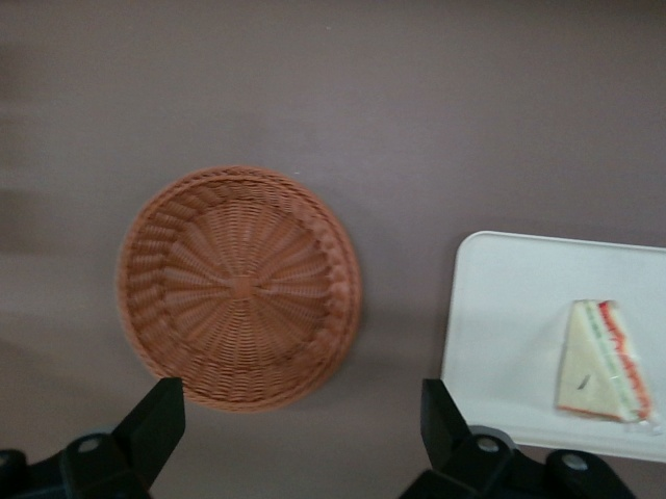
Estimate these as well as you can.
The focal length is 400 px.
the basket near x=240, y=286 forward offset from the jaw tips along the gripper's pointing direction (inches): 13.6
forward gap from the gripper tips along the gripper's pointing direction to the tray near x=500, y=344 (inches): 13.0
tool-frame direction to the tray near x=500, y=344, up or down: down
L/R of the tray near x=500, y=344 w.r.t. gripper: right
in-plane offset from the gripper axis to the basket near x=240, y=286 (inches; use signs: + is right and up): -4.2, -1.8
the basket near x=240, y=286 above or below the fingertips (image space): above
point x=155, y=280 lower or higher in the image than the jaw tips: higher
